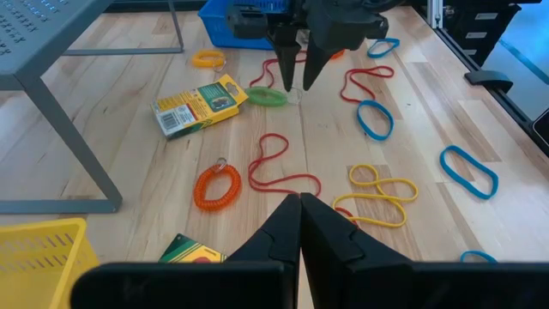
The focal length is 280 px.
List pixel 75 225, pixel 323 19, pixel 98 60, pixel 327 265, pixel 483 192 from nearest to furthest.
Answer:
pixel 327 265
pixel 75 225
pixel 323 19
pixel 483 192
pixel 98 60

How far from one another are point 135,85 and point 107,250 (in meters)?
0.264

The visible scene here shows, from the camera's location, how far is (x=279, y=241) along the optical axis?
0.219 feet

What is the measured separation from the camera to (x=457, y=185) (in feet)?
0.941

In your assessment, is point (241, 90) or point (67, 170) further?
point (241, 90)

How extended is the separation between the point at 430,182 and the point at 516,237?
84 millimetres

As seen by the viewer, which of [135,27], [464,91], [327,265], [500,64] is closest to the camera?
[327,265]

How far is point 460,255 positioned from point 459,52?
38.0cm

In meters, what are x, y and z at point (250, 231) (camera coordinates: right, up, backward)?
(-0.023, -0.068, -0.257)

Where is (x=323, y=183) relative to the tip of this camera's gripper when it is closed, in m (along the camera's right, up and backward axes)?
(0.040, -0.008, -0.182)

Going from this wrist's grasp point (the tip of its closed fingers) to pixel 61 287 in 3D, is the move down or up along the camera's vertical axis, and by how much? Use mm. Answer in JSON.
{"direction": "down", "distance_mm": 63}

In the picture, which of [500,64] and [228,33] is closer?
[228,33]

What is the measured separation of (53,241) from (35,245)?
16 millimetres

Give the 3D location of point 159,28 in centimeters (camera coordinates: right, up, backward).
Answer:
(-22.8, 25.2, -54.1)

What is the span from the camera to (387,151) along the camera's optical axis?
0.320m

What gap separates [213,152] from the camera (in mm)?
323

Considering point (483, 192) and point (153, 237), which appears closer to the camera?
point (153, 237)

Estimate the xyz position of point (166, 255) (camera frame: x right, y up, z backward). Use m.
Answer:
(-0.092, -0.083, -0.233)

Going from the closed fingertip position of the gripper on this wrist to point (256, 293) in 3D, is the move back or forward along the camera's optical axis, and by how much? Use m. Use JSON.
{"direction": "back", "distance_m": 0.074}

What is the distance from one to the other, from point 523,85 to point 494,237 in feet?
7.334

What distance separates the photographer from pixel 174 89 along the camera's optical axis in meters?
0.406

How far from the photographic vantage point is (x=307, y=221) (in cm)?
8.6

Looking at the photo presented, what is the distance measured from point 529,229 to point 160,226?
1.124 feet

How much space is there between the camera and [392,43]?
490mm

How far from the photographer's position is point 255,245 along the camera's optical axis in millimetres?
64

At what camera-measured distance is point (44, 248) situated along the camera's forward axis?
21.5cm

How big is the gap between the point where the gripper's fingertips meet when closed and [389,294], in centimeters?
6.9
